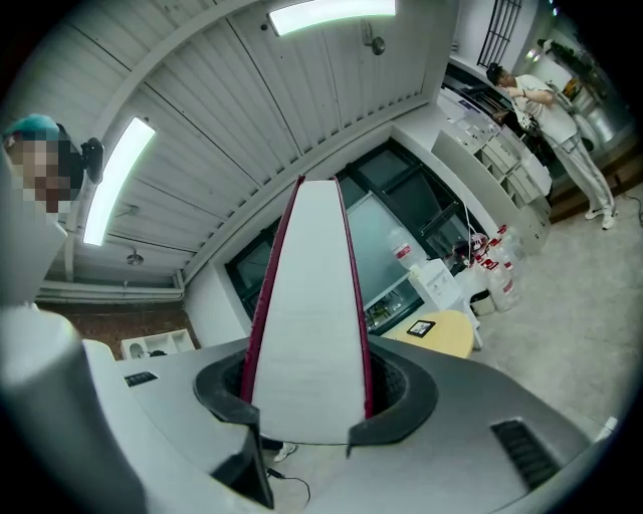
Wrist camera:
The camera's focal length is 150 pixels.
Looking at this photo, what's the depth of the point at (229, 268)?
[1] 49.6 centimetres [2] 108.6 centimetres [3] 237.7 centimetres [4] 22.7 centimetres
3
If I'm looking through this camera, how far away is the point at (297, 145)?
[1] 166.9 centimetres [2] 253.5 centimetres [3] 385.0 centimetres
1
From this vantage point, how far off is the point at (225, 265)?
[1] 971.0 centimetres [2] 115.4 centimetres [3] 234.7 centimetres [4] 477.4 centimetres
3
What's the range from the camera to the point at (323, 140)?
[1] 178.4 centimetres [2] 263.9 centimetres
1
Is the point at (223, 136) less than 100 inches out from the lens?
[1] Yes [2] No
1
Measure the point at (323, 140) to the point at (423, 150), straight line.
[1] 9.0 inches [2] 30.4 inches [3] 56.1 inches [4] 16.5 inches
3
